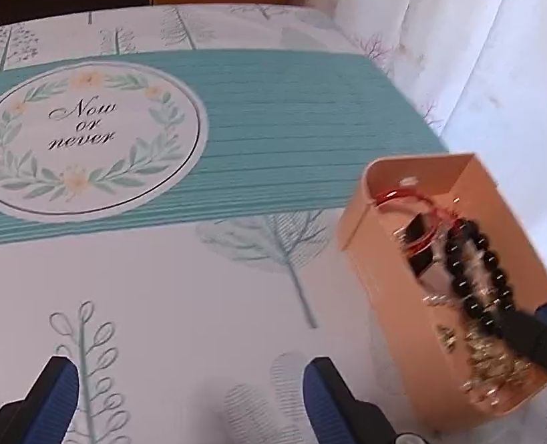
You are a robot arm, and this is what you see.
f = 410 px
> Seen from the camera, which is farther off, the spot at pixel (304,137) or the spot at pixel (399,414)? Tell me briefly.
the spot at pixel (304,137)
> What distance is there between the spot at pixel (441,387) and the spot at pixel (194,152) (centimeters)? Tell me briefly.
About 23.5 cm.
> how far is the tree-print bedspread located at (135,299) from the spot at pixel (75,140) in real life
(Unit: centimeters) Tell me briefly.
Best guess: 15.1 cm.
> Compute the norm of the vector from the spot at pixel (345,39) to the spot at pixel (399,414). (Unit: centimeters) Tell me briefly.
About 45.5 cm, straight-line.
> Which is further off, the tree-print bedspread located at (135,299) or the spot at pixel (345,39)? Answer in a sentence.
The spot at pixel (345,39) is farther.
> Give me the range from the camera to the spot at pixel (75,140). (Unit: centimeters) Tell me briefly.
Somewhere near 29.1 cm.
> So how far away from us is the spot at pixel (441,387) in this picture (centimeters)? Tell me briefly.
Depth: 19.2 cm.
